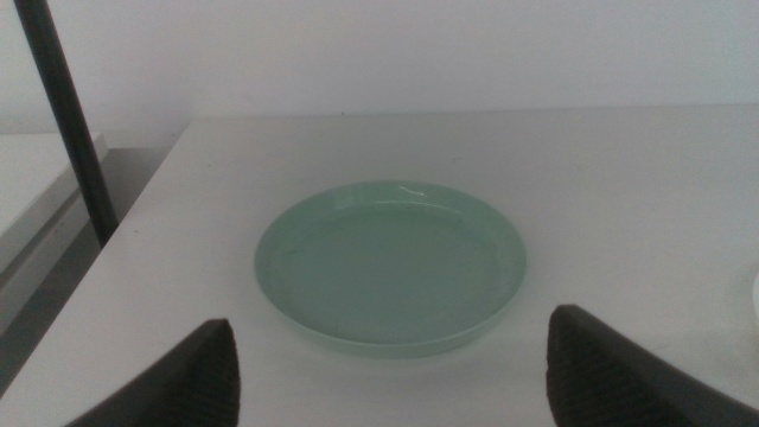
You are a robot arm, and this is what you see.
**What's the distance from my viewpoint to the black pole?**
Looks like 15.6 in.

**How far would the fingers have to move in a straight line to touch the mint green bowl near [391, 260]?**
approx 10.7 in

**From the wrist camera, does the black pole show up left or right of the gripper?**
The answer is left.

